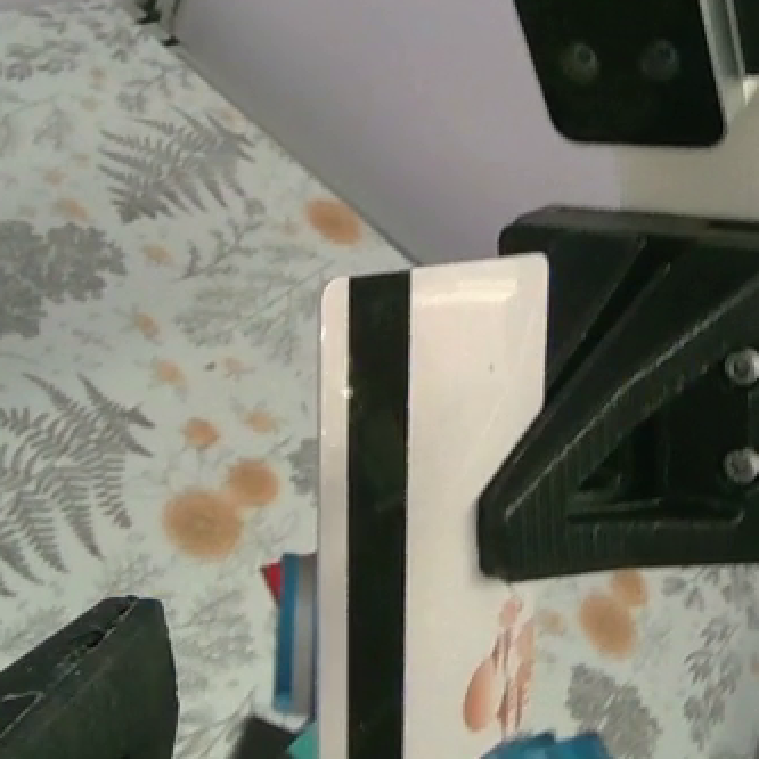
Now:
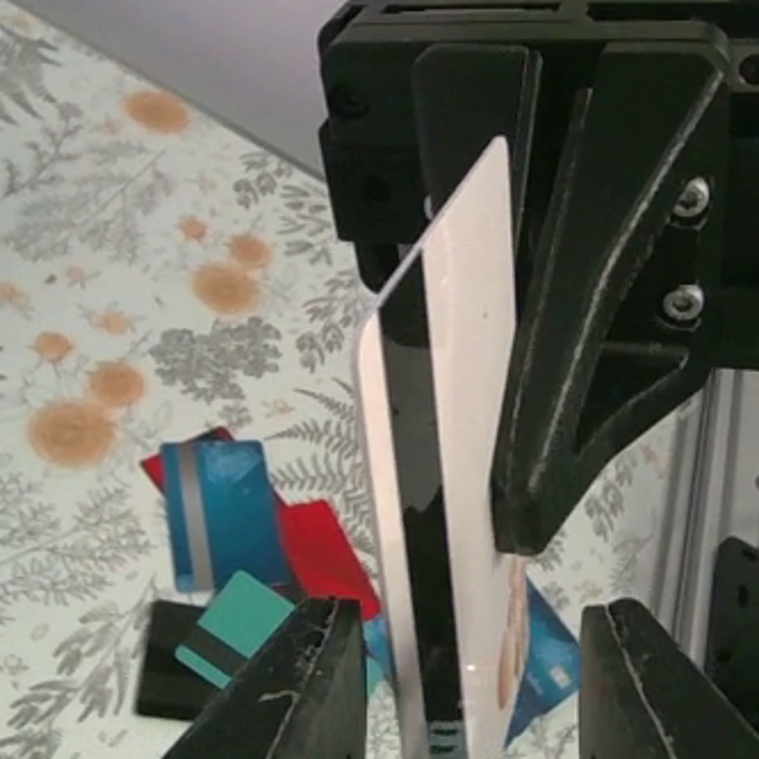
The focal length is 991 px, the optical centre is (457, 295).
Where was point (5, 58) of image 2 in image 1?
[207, 146]
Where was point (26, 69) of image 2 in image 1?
[223, 160]
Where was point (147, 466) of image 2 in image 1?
[266, 572]
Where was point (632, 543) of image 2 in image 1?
out of view
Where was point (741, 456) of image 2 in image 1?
out of view
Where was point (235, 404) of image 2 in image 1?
hidden
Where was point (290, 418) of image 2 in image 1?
hidden
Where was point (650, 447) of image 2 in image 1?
[758, 657]
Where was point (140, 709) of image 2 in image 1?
out of view
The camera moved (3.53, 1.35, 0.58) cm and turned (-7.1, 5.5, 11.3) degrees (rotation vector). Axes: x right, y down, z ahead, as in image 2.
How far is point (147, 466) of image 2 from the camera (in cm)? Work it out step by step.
Same point in image 1: (266, 572)
Lens distortion: small
Corrected for the turn = (266, 572) rotated by (7.1, -5.5, -11.3) degrees = (219, 489)
Parallax in x = 219 - 147 = 72 px
Pixels from centre = 219 - 457 = -238 px
Depth = (focal length × move right - pixels from centre × move ahead) / parallax = (991 × 3.53 - (-238) × 0.58) / 72 = (3498.23 - (-138.04)) / 72 = 3636.27 / 72 = 50.5 cm
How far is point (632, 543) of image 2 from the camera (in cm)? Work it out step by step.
Same point in image 1: out of view, so can't triangulate
Depth by eye ≈ 60.4 cm
